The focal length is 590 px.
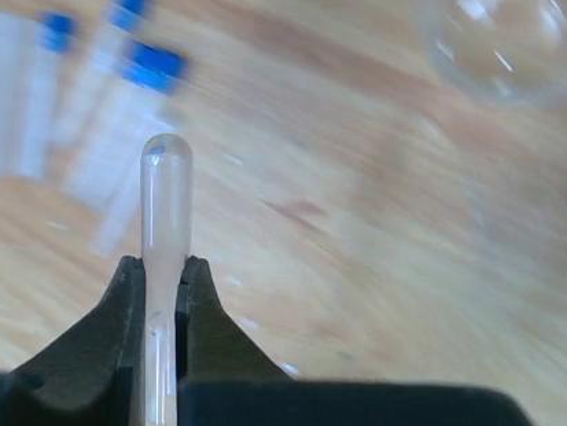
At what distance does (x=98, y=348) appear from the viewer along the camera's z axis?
0.279ft

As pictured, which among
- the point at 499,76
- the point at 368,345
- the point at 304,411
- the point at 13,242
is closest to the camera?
the point at 304,411

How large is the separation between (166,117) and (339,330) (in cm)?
12.3

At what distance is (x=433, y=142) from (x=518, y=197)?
0.124ft

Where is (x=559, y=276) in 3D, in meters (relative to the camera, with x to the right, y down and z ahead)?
(0.103, 0.024, 0.243)

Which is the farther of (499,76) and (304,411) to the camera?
(499,76)

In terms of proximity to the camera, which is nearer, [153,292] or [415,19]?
[153,292]

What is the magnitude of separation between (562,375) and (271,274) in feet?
0.39

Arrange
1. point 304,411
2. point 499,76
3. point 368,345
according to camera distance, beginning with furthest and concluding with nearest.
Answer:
point 368,345, point 499,76, point 304,411

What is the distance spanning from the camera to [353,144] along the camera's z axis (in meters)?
0.25

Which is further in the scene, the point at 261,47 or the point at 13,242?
the point at 13,242

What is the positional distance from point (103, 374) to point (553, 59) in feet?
0.71

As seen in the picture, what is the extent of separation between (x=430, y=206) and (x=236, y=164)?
0.08 metres

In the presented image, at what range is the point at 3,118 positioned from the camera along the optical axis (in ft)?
0.94

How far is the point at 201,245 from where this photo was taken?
273 millimetres

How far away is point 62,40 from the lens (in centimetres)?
26.9

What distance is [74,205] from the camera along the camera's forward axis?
0.937 ft

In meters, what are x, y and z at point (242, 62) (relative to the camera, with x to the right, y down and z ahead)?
(-0.019, -0.066, 0.259)

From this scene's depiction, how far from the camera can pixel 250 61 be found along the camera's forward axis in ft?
0.85

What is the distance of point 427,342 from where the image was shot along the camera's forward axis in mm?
256

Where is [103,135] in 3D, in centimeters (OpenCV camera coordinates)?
(-8.7, -3.8, 27.6)

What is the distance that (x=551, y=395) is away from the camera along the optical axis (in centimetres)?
24.9

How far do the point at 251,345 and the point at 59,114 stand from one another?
8.93 inches
